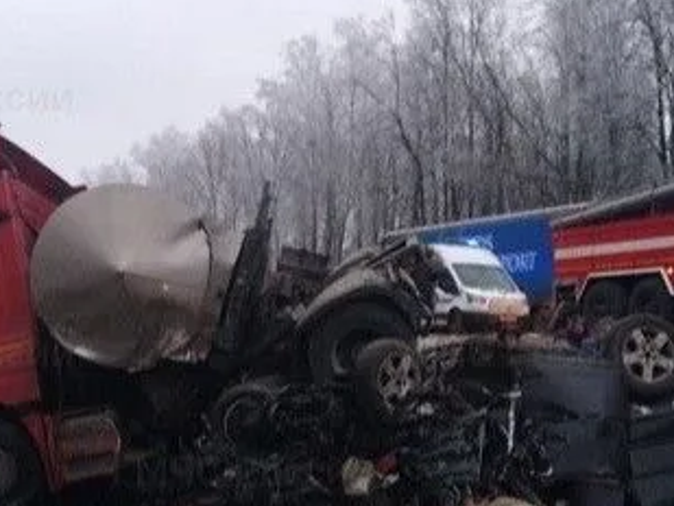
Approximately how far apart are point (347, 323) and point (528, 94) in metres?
33.6

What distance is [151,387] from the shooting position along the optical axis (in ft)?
32.0

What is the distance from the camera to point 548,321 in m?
11.7

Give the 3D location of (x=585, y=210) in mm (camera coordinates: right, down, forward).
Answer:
(4774, -801, 23709)

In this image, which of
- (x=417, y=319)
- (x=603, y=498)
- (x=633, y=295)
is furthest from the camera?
(x=633, y=295)

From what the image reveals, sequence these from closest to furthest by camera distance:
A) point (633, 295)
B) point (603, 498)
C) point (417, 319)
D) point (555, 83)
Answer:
point (603, 498), point (417, 319), point (633, 295), point (555, 83)

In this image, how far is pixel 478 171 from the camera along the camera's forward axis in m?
41.5

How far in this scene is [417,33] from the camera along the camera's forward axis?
44.2 m

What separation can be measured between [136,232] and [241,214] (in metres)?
38.0

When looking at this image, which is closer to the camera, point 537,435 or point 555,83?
point 537,435

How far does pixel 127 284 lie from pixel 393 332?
2076mm

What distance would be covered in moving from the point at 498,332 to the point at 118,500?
3.78 m

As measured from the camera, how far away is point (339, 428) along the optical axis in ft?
26.9

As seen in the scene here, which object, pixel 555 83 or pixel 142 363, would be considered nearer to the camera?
pixel 142 363

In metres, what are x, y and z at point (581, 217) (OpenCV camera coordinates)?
(4.64, -0.67, 23.46)

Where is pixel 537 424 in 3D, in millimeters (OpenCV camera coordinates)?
(1297, 1109, 7860)

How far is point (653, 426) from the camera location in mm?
8083

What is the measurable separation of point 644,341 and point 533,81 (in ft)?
113

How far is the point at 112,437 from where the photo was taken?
9.48m

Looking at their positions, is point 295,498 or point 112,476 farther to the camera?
point 112,476

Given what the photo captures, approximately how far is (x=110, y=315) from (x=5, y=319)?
3.25ft

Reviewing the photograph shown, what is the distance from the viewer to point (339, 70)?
4959 cm

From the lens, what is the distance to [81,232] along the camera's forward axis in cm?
953
